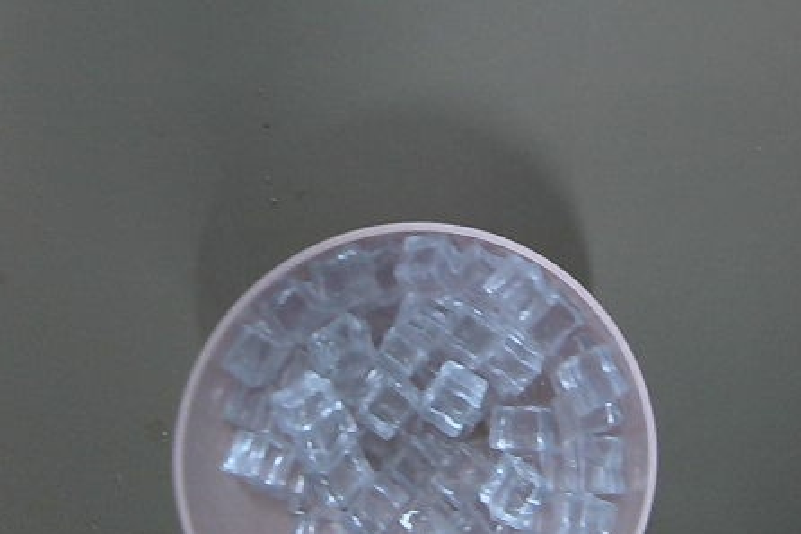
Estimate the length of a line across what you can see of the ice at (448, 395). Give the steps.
Physical size ≈ 2.8 cm
Edge pixels: (430, 384), (480, 416)
Size in pixels = √((480 - 430)² + (416 - 384)²) = 59 px
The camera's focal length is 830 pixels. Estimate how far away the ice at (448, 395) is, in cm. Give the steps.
Distance from the camera = focal length · physical size / size in pixels = 830 · 2.8 / 59 = 39.4 cm
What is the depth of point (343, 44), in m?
0.430
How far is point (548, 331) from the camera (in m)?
0.369
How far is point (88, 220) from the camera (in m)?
0.430
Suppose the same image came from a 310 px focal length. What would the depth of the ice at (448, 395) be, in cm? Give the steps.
Distance from the camera = focal length · physical size / size in pixels = 310 · 2.8 / 59 = 14.7 cm
